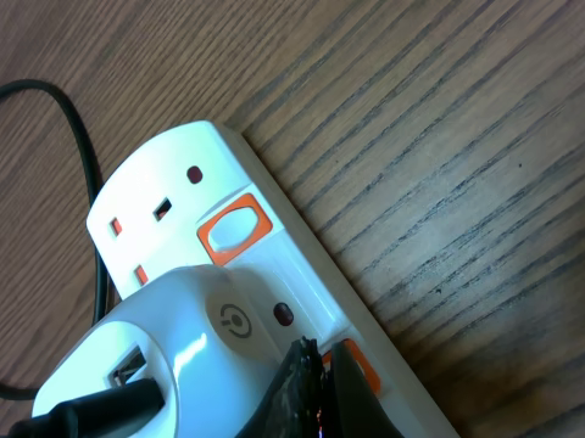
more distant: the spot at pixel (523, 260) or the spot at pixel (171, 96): the spot at pixel (171, 96)
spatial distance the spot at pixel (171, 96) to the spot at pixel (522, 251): 15 centimetres
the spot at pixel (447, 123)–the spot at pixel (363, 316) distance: 6 centimetres
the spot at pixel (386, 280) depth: 12 centimetres
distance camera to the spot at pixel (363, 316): 12 centimetres
